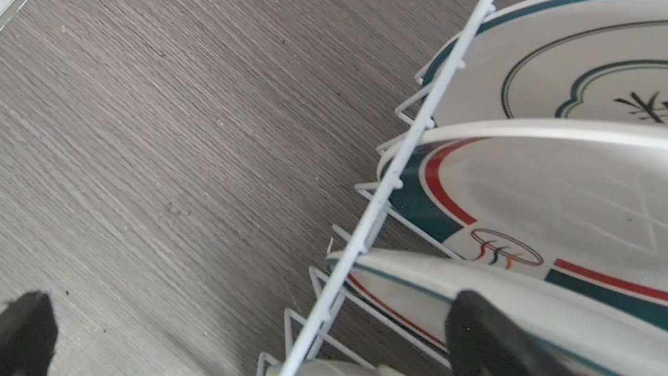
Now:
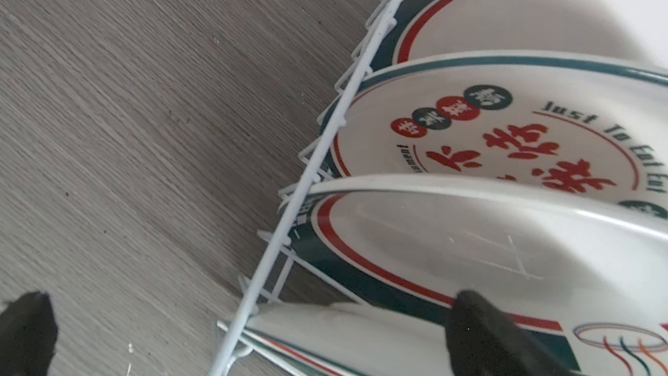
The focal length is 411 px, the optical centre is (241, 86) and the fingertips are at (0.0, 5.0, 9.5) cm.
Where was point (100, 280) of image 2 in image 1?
out of view
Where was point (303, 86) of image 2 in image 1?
[317, 168]
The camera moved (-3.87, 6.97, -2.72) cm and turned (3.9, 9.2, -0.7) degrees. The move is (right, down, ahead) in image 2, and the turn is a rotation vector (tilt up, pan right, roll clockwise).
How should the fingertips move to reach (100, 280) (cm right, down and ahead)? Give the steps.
Same point in image 1: out of view, so can't triangulate
Estimated depth ≈ 23.9 cm
Right of the camera ≈ -8.2 cm
Down from the camera ≈ 10.6 cm
From the fingertips = (right, down, depth) − fingertips = (-8.2, 10.6, 23.9) − (0.0, 5.0, 9.5) = (-8.2, 5.6, 14.4) cm
If I closed now, would that point be between the fingertips? no
